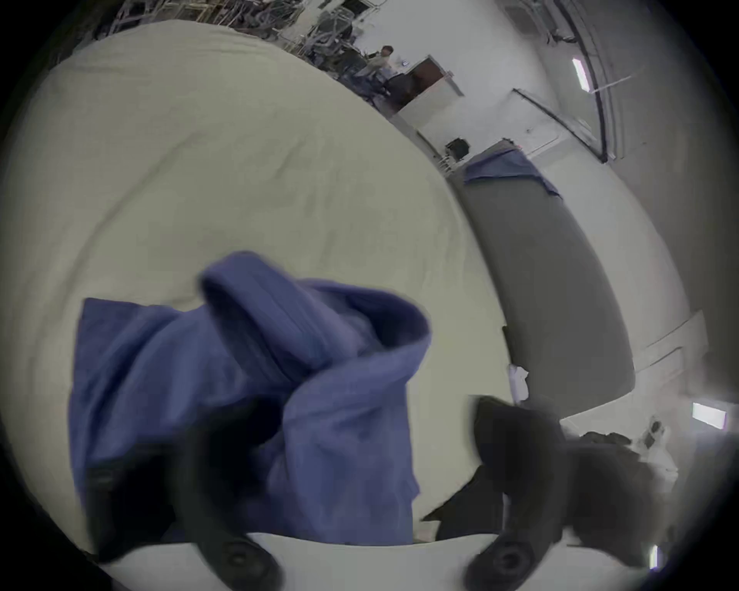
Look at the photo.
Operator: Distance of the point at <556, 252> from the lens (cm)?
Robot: 68.1
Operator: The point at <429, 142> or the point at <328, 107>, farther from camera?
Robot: point at <429, 142>
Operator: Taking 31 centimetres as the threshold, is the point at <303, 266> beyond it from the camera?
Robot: no
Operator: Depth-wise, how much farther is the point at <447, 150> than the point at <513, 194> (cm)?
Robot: 450.3
